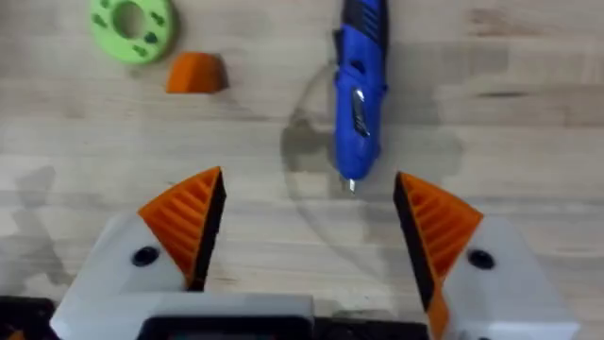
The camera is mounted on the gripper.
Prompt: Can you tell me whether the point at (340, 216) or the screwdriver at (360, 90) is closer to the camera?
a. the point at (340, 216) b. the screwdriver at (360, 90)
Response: b.

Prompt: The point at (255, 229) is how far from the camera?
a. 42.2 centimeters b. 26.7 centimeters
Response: a.

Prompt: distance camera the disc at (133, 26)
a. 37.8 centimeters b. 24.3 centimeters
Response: a.

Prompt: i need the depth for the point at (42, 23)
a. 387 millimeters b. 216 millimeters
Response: a.

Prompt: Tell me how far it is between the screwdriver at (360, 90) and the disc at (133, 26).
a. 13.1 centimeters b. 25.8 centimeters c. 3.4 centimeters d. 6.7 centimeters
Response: b.

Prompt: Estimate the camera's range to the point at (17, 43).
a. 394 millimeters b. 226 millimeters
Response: a.

